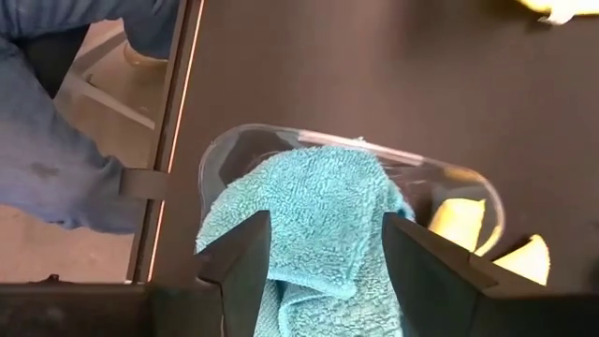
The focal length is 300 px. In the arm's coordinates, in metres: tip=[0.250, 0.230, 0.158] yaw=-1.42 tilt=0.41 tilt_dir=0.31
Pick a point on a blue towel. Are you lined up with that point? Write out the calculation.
Blue towel: pixel (325, 190)
Going straight down, the gripper lands at: (328, 211)
Gap right in the picture ~ -0.001 m
Gap up in the picture ~ 0.011 m
Picture right, in the arm's axes = (cos(yaw), sin(yaw)) = (cos(-1.42), sin(-1.42)) = (0.150, -0.989)
Picture up, in the arm's axes = (-sin(yaw), cos(yaw)) = (0.989, 0.150)
Move = gap right * picture right + gap up * picture up = -0.001 * (0.150, -0.989) + 0.011 * (0.989, 0.150) = (0.011, 0.003) m
New position = tip + move = (0.250, 0.230) + (0.011, 0.003) = (0.261, 0.233) m
Distance to move = sqrt(0.011**2 + 0.003**2) = 0.011 m
Lined up (within 0.02 m)? 0.011 < 0.02, so yes
